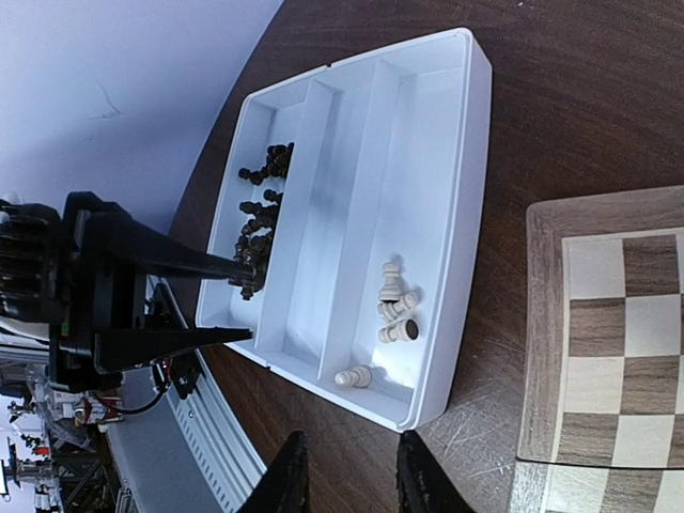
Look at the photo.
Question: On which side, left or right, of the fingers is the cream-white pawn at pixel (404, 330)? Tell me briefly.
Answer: I'm going with right.

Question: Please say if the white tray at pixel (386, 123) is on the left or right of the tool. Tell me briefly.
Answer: Right!

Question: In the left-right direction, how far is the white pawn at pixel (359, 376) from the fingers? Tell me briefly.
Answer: Should be 0.7 cm right.

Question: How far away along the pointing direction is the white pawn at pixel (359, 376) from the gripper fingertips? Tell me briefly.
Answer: Approximately 13.5 cm.

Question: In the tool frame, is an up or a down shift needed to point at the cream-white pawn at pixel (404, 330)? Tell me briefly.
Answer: You'd move down.

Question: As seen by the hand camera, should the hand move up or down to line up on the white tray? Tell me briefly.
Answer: Looks like up.

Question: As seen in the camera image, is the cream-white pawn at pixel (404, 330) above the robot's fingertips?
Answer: Yes.

